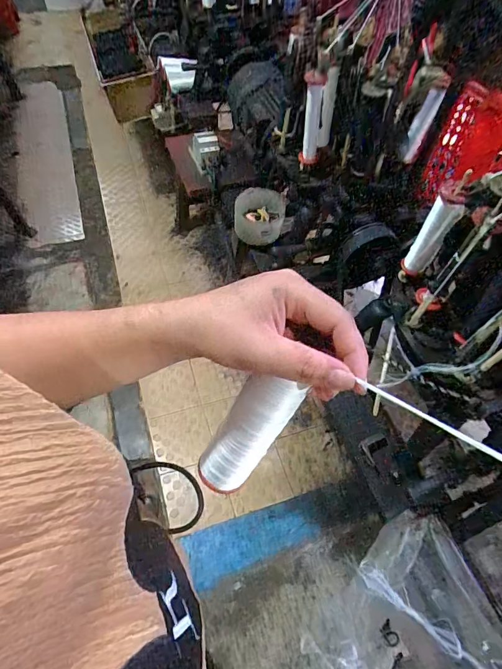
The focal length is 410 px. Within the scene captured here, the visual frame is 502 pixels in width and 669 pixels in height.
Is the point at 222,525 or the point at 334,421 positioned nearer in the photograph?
the point at 222,525

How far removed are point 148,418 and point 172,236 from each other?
97.2 cm

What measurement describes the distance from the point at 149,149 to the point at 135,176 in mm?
174

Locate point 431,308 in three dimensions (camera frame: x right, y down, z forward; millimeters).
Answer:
(268, -38, 605)

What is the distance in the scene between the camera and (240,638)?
1.108m

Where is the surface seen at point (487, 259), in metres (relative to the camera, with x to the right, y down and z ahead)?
(0.312, -0.099, 0.537)

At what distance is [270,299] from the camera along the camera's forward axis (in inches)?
9.83

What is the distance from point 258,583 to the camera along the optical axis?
3.845 feet

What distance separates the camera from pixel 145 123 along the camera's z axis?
1711 millimetres

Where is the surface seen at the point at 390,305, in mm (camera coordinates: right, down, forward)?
(230, -49, 673)

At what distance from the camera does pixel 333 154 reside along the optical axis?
794mm

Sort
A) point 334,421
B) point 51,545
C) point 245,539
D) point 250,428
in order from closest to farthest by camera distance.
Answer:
point 51,545, point 250,428, point 245,539, point 334,421

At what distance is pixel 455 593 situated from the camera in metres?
0.587

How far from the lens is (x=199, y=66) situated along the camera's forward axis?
125.0cm

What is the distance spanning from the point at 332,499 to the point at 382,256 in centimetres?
81.1

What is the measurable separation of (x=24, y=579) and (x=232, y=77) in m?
1.394

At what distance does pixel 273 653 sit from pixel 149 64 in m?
1.827

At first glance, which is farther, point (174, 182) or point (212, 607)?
point (174, 182)

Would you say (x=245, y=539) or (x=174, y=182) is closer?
(x=245, y=539)

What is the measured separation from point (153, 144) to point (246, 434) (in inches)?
73.64

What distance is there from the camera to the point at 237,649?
3.591 feet

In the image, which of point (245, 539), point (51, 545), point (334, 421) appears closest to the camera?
point (51, 545)

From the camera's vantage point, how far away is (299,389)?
0.269 m
